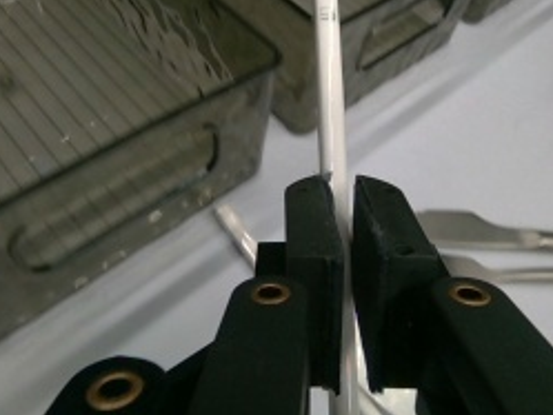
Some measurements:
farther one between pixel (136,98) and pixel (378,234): pixel (136,98)
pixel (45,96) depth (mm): 263
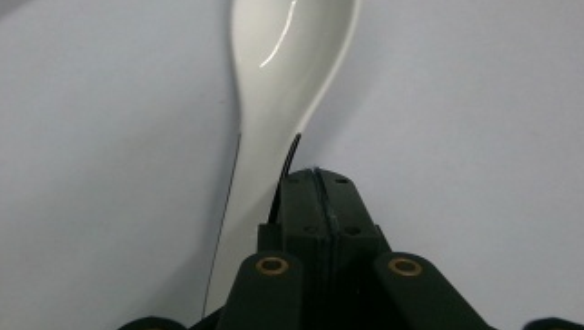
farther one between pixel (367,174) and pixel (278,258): pixel (367,174)
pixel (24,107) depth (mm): 119
